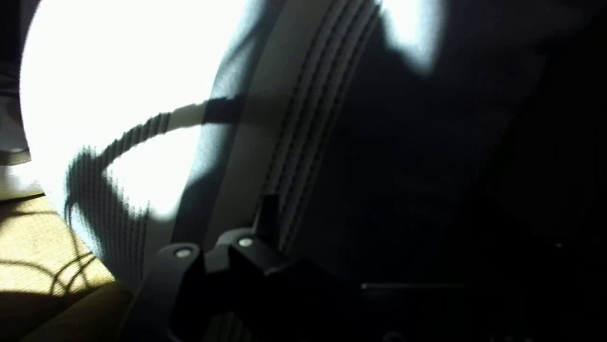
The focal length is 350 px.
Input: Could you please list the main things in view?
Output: striped fabric item, black gripper, thin dark cords
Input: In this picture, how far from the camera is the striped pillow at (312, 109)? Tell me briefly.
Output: Depth: 18.1 cm.
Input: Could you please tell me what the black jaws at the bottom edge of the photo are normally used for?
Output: They are normally used for grasping and holding objects.
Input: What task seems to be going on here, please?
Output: possibly handling a striped fabric item
